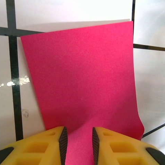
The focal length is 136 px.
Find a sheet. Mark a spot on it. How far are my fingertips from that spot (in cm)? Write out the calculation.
Where the fingertips would meet: pixel (79, 132), depth: about 9.4 cm
Sheet: pixel (85, 78), depth: about 9.8 cm
Ahead = object depth - fingertip depth = 9.8 - 9.4 = 0.4 cm
Right of the fingertips: about 0.4 cm
Down from the fingertips: about -3.7 cm
Distance = sqrt(ahead^2 + right^2 + down^2) = sqrt(0.4^2 + 0.4^2 + (-3.7)^2) = 3.7 cm
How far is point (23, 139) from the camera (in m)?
0.07
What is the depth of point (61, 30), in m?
0.08
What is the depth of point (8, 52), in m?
0.07
